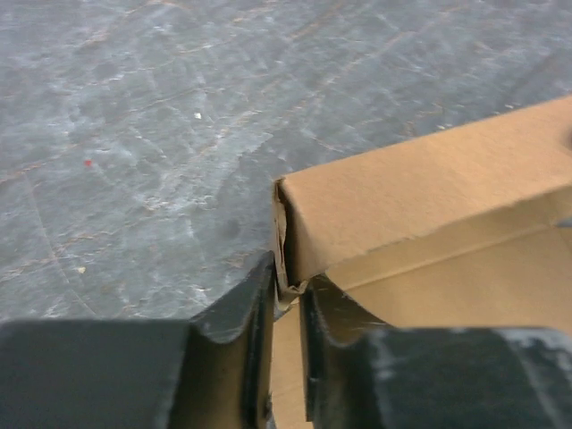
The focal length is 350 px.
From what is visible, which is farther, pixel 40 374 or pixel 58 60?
pixel 58 60

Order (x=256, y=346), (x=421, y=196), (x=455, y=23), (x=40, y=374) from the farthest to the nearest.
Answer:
(x=455, y=23), (x=421, y=196), (x=256, y=346), (x=40, y=374)

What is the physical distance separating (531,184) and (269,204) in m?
0.157

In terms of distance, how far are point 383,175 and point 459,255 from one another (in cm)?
15.3

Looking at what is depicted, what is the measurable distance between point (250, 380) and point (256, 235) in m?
0.166

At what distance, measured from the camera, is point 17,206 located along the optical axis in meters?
0.221

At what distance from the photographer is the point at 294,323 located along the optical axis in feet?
0.684

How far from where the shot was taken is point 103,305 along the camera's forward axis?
0.680ft

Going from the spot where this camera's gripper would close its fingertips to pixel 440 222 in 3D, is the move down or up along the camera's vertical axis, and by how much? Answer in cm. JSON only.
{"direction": "up", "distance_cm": 1.8}

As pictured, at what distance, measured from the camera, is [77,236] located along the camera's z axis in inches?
8.59

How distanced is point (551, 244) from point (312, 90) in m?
0.197

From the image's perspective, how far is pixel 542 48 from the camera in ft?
0.941

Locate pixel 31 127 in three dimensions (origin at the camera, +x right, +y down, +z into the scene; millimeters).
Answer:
(-178, -60, 237)

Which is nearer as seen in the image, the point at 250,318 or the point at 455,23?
the point at 250,318

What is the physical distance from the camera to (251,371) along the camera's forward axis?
0.205 ft

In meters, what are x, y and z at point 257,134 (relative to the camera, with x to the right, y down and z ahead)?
(-0.024, -0.057, 0.247)

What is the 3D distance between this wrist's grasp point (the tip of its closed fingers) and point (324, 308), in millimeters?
63

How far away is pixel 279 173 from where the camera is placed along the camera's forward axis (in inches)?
9.41

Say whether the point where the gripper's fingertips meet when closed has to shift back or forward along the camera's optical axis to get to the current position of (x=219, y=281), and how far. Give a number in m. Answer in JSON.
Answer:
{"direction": "forward", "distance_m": 0.067}

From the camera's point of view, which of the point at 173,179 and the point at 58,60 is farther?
the point at 58,60

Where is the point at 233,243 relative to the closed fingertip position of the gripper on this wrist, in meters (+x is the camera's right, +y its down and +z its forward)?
(-0.034, -0.001, 0.074)

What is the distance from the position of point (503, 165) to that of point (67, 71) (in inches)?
11.20

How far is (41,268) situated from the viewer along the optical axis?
21.1 centimetres

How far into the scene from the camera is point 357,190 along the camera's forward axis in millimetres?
101

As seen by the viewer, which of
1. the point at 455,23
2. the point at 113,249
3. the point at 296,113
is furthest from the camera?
the point at 455,23

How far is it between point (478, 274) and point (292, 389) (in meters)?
0.136

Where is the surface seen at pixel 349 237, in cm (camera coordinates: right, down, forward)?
(1.6, 0.6, 9.4)
